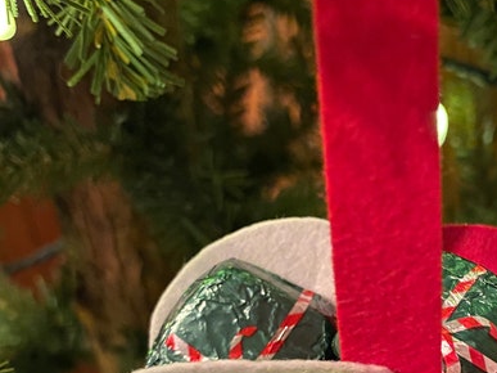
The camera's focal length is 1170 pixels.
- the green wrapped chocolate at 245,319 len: 3.0cm.
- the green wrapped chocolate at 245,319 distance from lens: 20.7cm.
